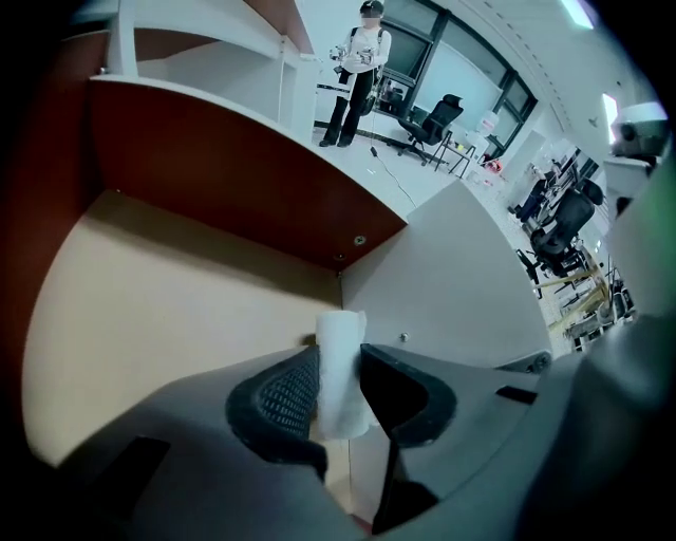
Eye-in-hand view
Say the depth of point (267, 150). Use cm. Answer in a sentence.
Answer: Judging by eye, point (267, 150) is 8.4 centimeters from the camera.
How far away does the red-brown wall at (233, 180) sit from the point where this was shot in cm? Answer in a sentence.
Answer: From the viewpoint of this photo, the red-brown wall at (233, 180) is 9.8 centimeters away.
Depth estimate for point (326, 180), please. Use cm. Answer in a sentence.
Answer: Point (326, 180) appears at a camera distance of 10.5 centimeters.
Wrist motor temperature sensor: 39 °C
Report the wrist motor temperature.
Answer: 39 °C
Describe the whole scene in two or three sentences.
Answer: A gripper with dark fingers is at work in front of a compartment with a beige base and red-brown and pale panels. Beyond it is a bright room with office chairs, windows and assorted equipment. A person in a light top and dark trousers stands in the background.
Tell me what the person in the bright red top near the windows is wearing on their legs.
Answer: The top is white, not red; dark trousers.
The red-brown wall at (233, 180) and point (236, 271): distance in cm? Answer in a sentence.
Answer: The red-brown wall at (233, 180) and point (236, 271) are 8.1 centimeters apart.
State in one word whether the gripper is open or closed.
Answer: Closed
